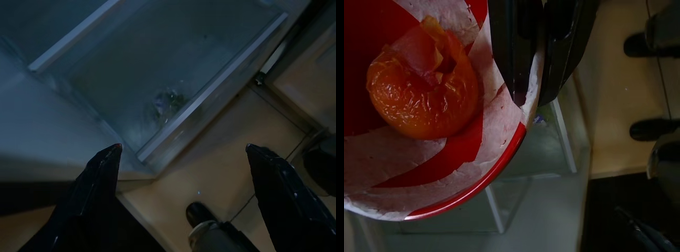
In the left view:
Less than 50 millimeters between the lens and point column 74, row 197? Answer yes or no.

no

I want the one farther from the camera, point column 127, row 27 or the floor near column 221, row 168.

the floor near column 221, row 168

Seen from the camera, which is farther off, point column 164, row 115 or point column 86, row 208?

point column 164, row 115

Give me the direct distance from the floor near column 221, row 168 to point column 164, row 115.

roughly 286 millimeters

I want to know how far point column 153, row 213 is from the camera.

roughly 640 millimeters

